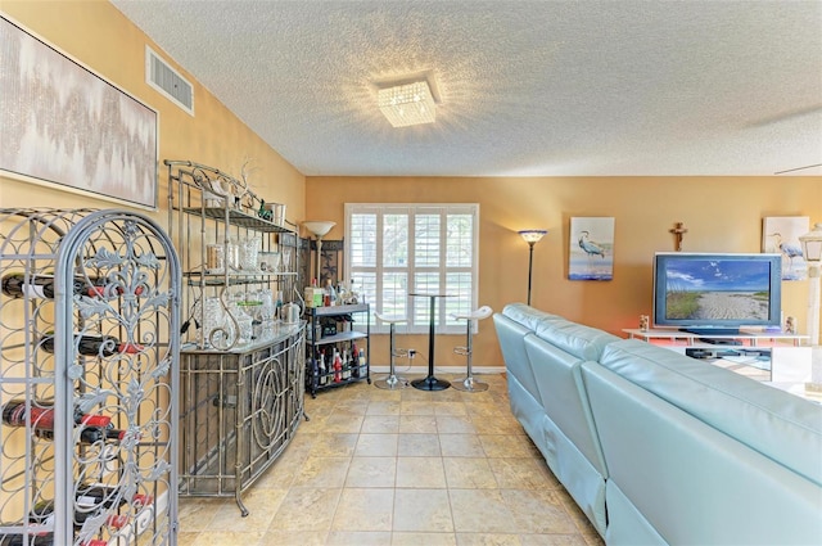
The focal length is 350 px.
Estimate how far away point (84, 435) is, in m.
1.059
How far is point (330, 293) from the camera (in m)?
3.910
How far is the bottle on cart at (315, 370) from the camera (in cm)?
362.5
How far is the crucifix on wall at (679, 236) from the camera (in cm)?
430.5
